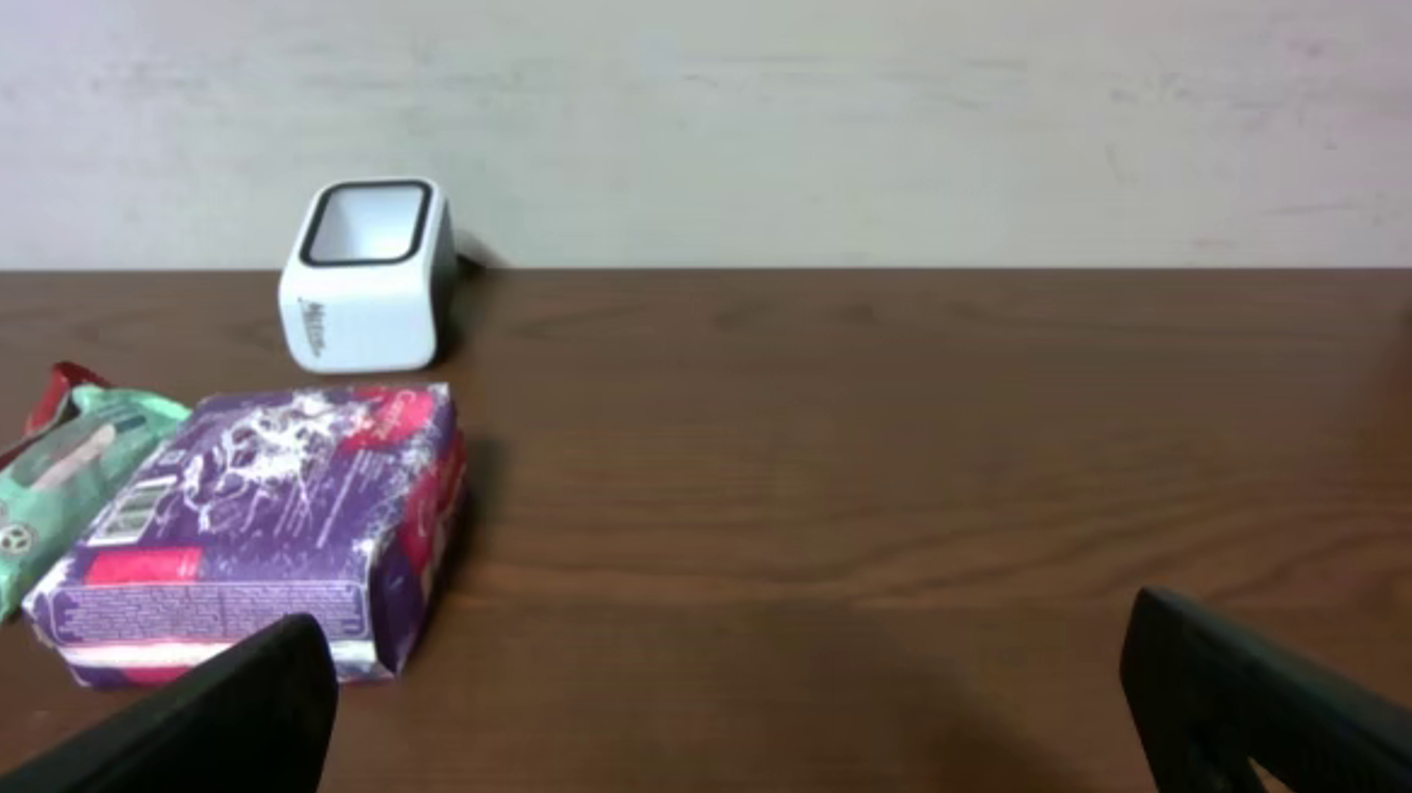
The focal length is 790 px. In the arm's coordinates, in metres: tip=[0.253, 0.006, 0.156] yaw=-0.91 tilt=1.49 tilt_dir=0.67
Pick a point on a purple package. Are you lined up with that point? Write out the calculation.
Purple package: at (279, 516)
Going straight down, the gripper lands: below the image
Gap right in the image ≈ -0.158 m
Gap up in the image ≈ 0.155 m
Image right, in the arm's axes = (cos(yaw), sin(yaw)) = (cos(-0.91), sin(-0.91)) = (0.614, -0.790)
Image up, in the arm's axes = (-sin(yaw), cos(yaw)) = (0.790, 0.614)
Move = gap right * image right + gap up * image up = -0.158 * (0.614, -0.790) + 0.155 * (0.790, 0.614) = (0.025, 0.220) m
Target = tip + move = (0.253, 0.006) + (0.025, 0.220) = (0.278, 0.226) m
Length of the move = sqrt(0.025^2 + 0.220^2) = 0.221 m
Lined up (within 0.02 m)? 0.221 >= 0.02, so no
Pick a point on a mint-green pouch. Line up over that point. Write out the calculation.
Mint-green pouch: at (22, 511)
Going straight down, the gripper lands: below the image
Gap right in the image ≈ -0.284 m
Gap up in the image ≈ 0.183 m
Image right, in the arm's axes = (cos(yaw), sin(yaw)) = (cos(-0.91), sin(-0.91)) = (0.614, -0.790)
Image up, in the arm's axes = (-sin(yaw), cos(yaw)) = (0.790, 0.614)
Move = gap right * image right + gap up * image up = -0.284 * (0.614, -0.790) + 0.183 * (0.790, 0.614) = (-0.030, 0.337) m
Target = tip + move = (0.253, 0.006) + (-0.030, 0.337) = (0.223, 0.343) m
Length of the move = sqrt((-0.030)^2 + 0.337^2) = 0.338 m
Lined up already (within 0.02 m)? 0.338 >= 0.02, so no
